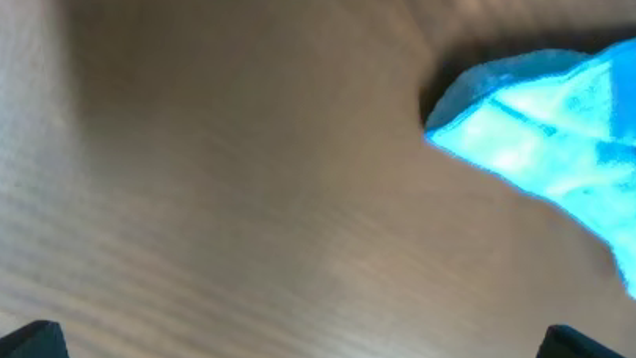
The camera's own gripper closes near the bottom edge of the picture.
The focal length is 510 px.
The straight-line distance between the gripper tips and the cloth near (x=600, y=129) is 221 mm.
